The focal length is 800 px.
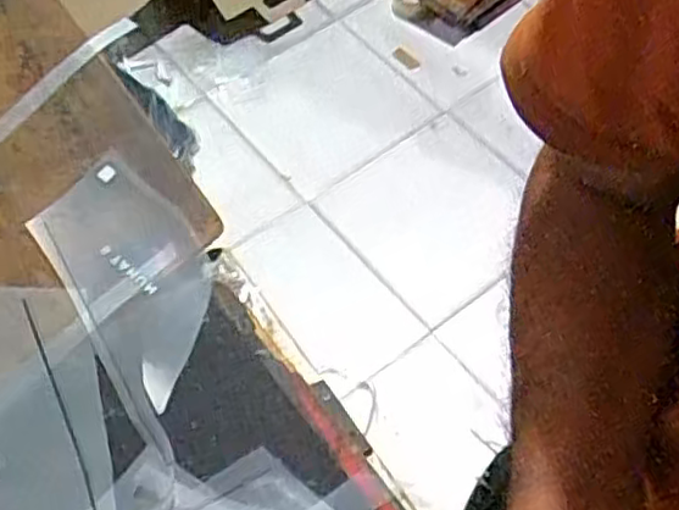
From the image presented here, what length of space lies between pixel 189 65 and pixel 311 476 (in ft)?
4.778

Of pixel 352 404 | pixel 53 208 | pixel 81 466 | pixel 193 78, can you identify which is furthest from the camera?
pixel 193 78

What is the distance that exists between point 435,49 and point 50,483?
1538mm

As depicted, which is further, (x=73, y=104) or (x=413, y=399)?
(x=413, y=399)

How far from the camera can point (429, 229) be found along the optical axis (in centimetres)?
171.0

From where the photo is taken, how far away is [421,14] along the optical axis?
1.999m

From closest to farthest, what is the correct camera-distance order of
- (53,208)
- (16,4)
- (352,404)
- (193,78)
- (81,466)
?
(81,466) → (53,208) → (16,4) → (352,404) → (193,78)

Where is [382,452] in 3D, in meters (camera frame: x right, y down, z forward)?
(0.076, 0.351, 1.426)

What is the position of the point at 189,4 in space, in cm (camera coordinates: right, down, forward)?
(-36.7, -61.3, 196.8)

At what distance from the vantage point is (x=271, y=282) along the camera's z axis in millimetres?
1652

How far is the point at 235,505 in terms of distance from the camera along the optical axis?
64.6cm

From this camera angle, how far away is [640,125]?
1.196 feet

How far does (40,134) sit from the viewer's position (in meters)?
0.802

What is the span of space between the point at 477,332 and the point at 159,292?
2.990 feet

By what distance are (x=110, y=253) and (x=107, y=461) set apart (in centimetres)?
19.7

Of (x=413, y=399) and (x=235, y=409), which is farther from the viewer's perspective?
(x=413, y=399)

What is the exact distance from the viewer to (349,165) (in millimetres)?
1800

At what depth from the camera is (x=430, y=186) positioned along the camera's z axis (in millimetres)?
1769

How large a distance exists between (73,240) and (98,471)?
0.723 feet

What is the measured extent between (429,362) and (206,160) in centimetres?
67.3

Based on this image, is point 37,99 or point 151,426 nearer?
point 151,426

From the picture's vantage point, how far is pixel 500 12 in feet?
6.564

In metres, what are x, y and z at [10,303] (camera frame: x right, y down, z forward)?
(-0.300, 0.044, 0.728)
